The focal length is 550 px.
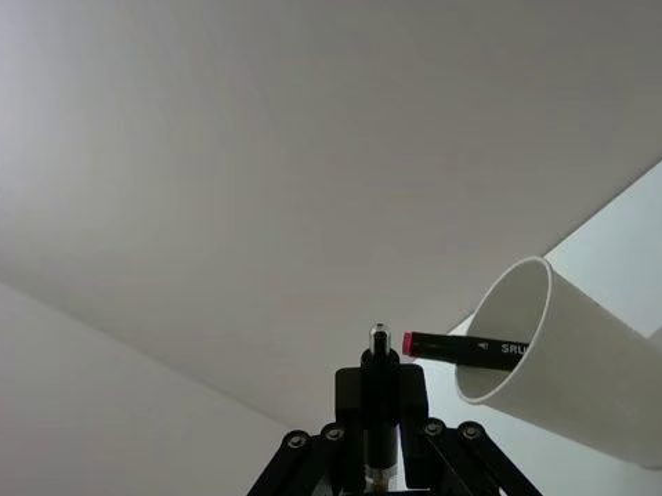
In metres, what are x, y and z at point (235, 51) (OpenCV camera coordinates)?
(-0.087, -0.180, 0.495)

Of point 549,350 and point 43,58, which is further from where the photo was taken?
point 43,58

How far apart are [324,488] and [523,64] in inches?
14.75

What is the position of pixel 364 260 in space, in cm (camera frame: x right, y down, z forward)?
(4.1, 1.4, 65.6)

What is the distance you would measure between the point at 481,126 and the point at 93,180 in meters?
0.486

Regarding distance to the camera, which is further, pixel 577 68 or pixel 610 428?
pixel 577 68

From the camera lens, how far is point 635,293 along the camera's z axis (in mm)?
391

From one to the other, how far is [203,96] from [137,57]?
0.238 ft

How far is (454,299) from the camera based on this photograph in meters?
0.654

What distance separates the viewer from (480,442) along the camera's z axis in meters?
0.148

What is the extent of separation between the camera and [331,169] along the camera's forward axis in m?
0.565

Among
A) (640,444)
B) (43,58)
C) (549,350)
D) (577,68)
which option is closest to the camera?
(549,350)

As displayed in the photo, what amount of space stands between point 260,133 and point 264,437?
61.2cm

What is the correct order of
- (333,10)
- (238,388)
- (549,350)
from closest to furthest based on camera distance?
(549,350) → (333,10) → (238,388)

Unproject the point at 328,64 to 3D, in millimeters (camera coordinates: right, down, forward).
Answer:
(-2, -162, 473)

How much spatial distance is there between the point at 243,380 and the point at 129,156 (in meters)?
0.514

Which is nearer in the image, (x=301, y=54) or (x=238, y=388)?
(x=301, y=54)

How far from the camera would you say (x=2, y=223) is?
851 mm

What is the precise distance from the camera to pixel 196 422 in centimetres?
94.5

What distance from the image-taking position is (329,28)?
44.7cm

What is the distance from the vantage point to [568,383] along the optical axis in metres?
0.258

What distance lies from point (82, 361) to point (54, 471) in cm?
16.6

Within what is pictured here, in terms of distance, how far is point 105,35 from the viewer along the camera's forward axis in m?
0.527
